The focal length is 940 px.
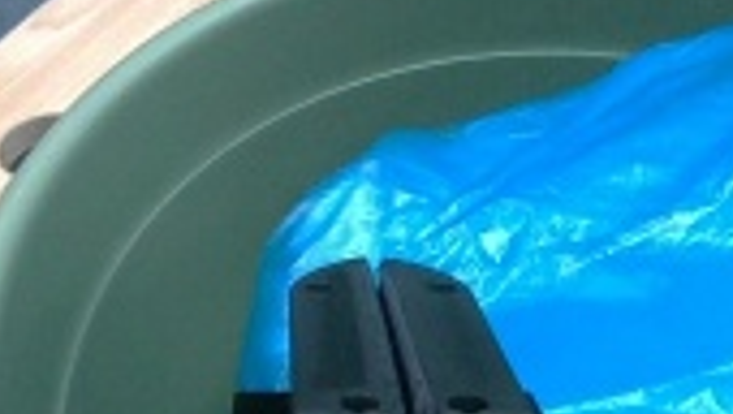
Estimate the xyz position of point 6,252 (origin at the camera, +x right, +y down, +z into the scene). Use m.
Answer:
(-0.061, 0.008, 0.155)

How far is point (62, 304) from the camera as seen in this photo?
171 mm

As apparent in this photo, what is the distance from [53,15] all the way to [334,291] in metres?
0.511

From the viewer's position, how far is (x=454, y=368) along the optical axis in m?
0.085

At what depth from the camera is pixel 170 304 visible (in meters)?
0.208

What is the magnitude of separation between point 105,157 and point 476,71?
9.9 cm

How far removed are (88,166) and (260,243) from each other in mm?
63

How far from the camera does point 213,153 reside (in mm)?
212

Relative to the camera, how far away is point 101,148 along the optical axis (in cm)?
18.1

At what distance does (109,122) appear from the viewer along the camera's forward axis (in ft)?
0.598

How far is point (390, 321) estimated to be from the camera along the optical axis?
0.098 meters

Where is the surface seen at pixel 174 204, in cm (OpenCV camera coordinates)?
(-4.3, 0.0, 20.6)

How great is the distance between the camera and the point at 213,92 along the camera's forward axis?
0.206m

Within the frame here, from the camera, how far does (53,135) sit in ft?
0.570

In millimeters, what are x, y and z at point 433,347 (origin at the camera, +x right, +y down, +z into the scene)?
(6, 13, 89)
